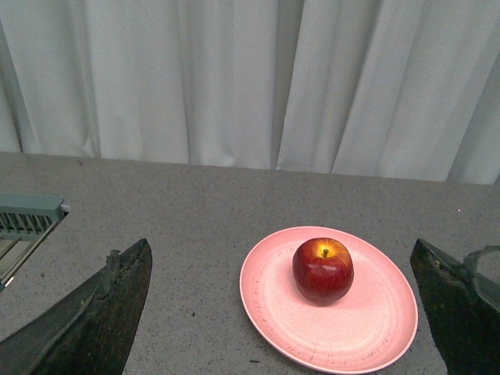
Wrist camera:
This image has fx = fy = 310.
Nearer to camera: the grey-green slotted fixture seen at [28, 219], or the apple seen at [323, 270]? Should be the apple.
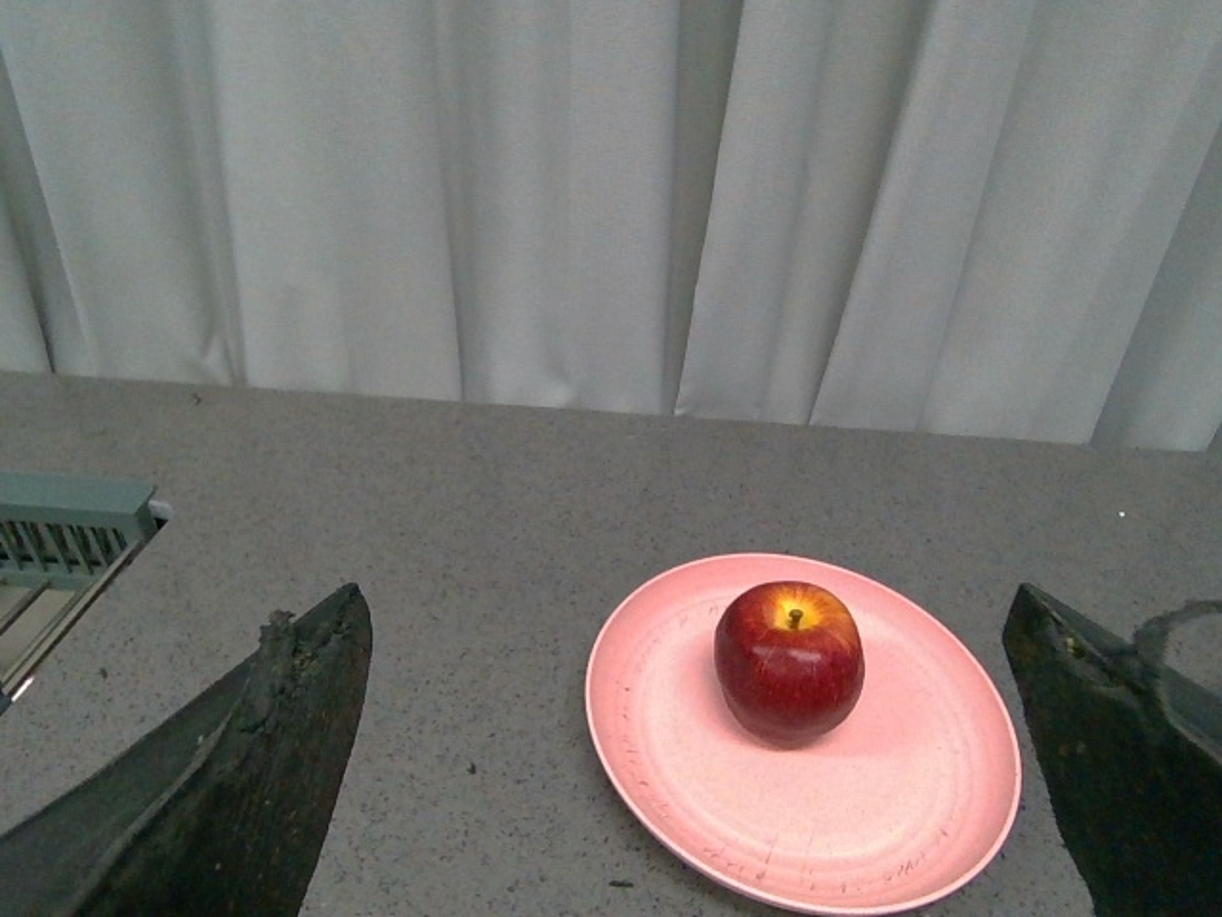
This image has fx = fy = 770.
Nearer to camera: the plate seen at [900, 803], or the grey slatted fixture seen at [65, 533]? Should be the plate.
